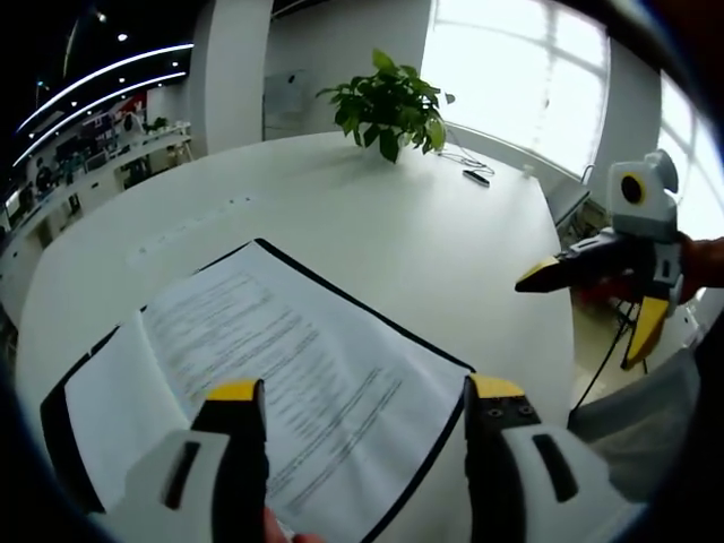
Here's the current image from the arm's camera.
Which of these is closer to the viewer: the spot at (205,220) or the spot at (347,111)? spot at (205,220)
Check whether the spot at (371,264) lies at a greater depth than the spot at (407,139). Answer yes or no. No
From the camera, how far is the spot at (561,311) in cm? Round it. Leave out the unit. 27
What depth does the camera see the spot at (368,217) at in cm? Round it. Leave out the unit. 39
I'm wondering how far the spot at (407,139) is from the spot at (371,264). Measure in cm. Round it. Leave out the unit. 62
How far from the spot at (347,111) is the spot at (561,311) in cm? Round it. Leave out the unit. 73
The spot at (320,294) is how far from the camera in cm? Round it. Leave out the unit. 24
